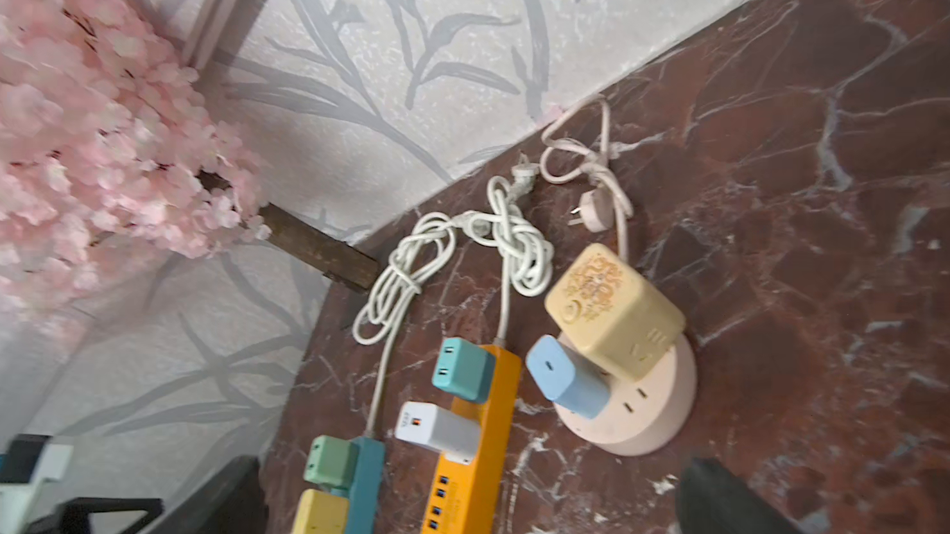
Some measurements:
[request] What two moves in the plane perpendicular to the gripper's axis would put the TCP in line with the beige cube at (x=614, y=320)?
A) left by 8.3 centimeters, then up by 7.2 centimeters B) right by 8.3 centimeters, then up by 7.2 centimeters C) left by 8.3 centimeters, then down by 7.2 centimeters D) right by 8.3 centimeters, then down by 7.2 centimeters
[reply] D)
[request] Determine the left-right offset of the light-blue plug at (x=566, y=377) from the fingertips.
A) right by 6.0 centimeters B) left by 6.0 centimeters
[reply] A)
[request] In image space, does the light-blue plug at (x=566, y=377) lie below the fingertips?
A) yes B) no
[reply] B)
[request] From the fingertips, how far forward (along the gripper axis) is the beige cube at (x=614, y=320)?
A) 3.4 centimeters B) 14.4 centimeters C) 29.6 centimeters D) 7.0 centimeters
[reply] B)
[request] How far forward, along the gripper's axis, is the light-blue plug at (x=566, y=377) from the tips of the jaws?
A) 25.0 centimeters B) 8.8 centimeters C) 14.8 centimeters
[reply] C)
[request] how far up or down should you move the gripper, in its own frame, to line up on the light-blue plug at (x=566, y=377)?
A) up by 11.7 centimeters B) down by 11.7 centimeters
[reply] B)
